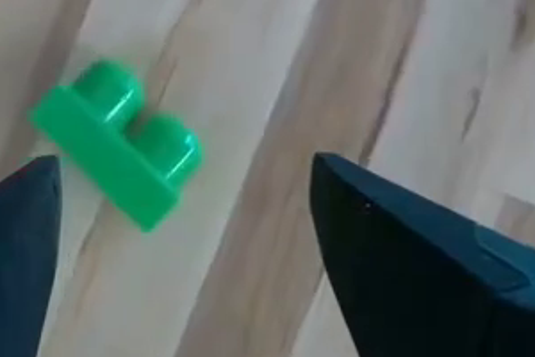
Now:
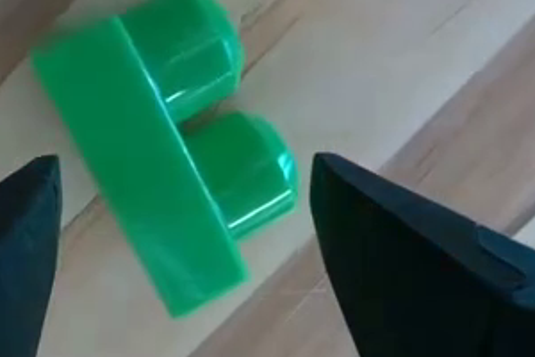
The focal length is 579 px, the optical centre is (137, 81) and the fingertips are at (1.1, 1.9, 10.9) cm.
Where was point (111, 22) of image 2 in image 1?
[63, 86]
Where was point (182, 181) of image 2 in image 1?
[127, 159]
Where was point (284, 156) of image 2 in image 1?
[187, 132]
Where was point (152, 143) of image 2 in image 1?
[102, 140]
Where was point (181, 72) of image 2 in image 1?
[107, 99]
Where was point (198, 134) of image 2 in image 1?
[135, 133]
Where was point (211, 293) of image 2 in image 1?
[161, 215]
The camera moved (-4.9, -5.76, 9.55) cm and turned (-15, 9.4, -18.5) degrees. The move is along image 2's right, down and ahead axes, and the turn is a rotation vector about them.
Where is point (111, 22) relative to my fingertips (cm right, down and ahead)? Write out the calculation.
Match in image 1: (63, 86)
Lens distortion: small
Without the rotation = (63, 86) rotated by (15, -9.4, 18.5) degrees = (-12, -111)
Disparity in y = -111 - 22 = -133 px
Pixels from centre = -111 - 81 = -192 px
Depth = (focal length * move down - pixels from centre * move ahead) / disparity = (579 * (-5.76) - (-192) * 9.55) / (-133) = (-3335.04 - (-1833.6)) / (-133) = -1501.44 / (-133) = 11.3 cm
Right of the camera = (x - centre x) * depth / focal length = (111 - 137) * 11.3 / 579 = -0.5 cm
Down from the camera = (y - centre y) * depth / focal length = (22 - 81) * 11.3 / 579 = -1.2 cm
From the fingertips = (right, down, depth) - fingertips = (-0.5, -1.2, 11.3) - (1.1, 1.9, 10.9) = (-1.6, -3.1, 0.4) cm
Between the fingers? no
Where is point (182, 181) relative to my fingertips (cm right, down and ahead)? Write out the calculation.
Match in image 1: (127, 159)
Lens distortion: small
Without the rotation = (127, 159) rotated by (15, -9.4, 18.5) degrees = (32, -14)
Disparity in y = -14 - 181 = -195 px
Pixels from centre = -14 - 81 = -95 px
Depth = (focal length * move down - pixels from centre * move ahead) / disparity = (579 * (-5.76) - (-95) * 9.55) / (-195) = (-3335.04 - (-907.25)) / (-195) = -2427.79 / (-195) = 12.5 cm
Right of the camera = (x - centre x) * depth / focal length = (182 - 137) * 12.5 / 579 = 1.0 cm
Down from the camera = (y - centre y) * depth / focal length = (181 - 81) * 12.5 / 579 = 2.2 cm
From the fingertips = (right, down, depth) - fingertips = (1.0, 2.2, 12.5) - (1.1, 1.9, 10.9) = (-0.1, 0.3, 1.6) cm
Between the fingers? maybe
